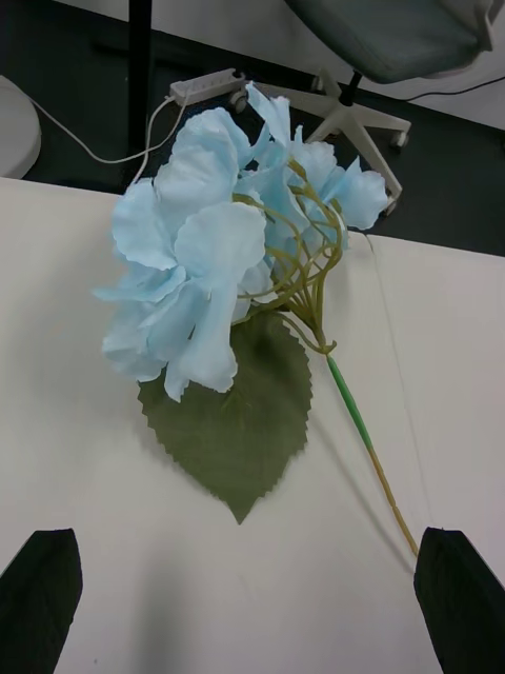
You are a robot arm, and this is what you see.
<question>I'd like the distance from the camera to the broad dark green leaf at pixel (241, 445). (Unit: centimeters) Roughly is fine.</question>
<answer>18 centimeters.</answer>
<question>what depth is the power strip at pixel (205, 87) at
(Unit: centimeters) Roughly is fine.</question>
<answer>141 centimeters.</answer>
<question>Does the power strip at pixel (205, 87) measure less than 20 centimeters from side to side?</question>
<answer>Yep.</answer>
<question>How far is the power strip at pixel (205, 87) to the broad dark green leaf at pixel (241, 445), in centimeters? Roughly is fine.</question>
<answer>153 centimeters.</answer>
